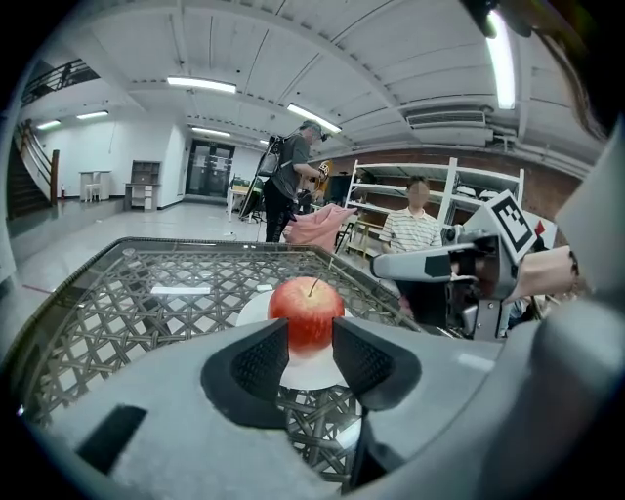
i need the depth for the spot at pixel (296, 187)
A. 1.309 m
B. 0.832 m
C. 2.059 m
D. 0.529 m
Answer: A
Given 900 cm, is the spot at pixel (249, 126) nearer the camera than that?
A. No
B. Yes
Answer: B
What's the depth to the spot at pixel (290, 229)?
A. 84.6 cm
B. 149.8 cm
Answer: B
